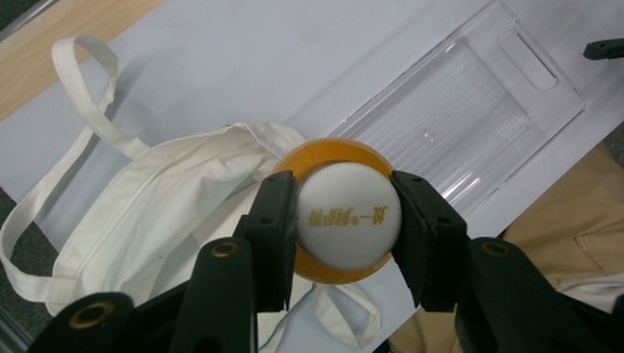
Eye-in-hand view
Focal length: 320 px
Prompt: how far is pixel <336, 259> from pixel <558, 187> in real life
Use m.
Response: 0.525

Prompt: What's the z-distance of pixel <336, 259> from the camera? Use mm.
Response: 92

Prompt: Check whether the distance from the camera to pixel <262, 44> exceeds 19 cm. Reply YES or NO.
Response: YES

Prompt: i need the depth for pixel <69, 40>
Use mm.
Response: 280

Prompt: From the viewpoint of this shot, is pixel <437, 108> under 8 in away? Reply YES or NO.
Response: NO

